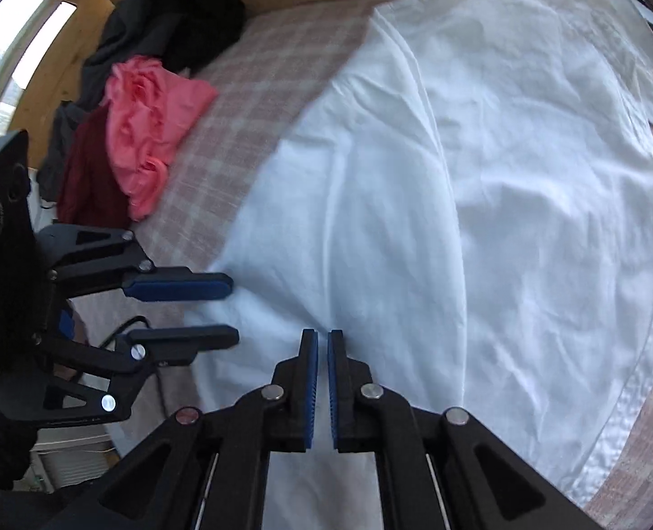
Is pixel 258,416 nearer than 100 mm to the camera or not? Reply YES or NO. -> YES
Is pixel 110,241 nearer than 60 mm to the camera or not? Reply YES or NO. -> NO
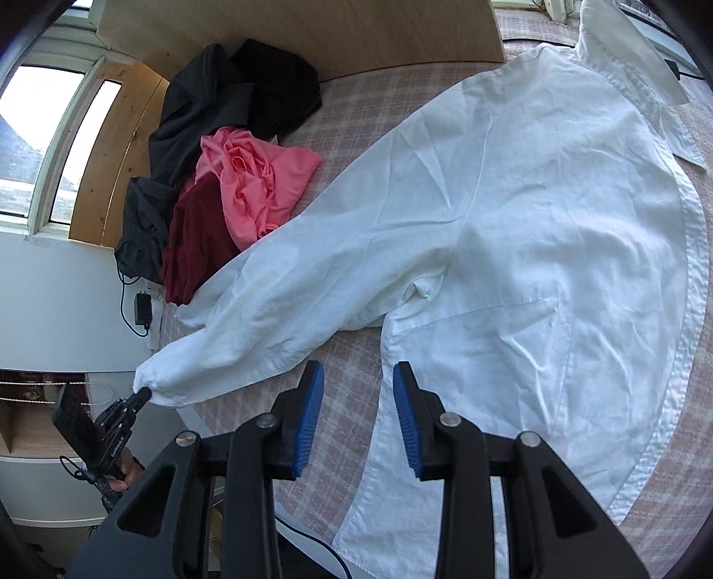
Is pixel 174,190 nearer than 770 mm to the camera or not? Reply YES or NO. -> YES
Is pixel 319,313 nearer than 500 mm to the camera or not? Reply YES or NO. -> YES
